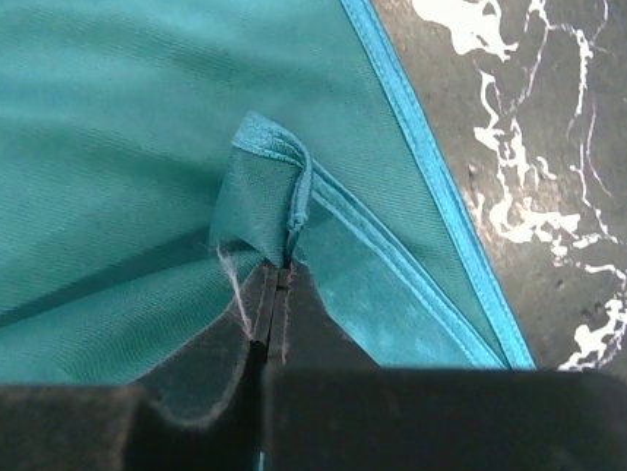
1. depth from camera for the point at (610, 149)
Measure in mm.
about 216 millimeters
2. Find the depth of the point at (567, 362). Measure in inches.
about 9 inches
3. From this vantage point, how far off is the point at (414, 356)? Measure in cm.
about 23 centimeters
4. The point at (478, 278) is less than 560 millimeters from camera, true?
yes
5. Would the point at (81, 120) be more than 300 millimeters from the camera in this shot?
no
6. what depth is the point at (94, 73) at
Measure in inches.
about 8 inches
